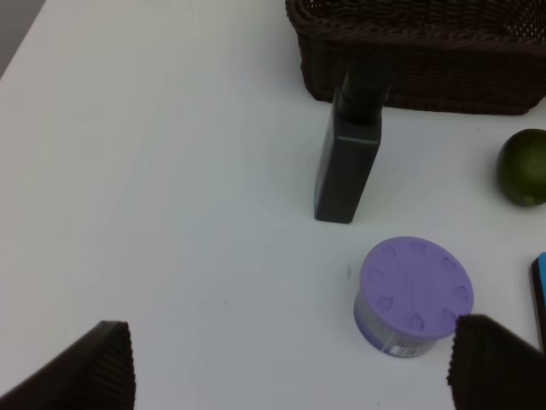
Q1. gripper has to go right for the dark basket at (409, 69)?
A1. Yes.

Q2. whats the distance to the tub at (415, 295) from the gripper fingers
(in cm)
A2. 24.2 centimeters.

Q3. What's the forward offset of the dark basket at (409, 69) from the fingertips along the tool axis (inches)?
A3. 15.1 inches.

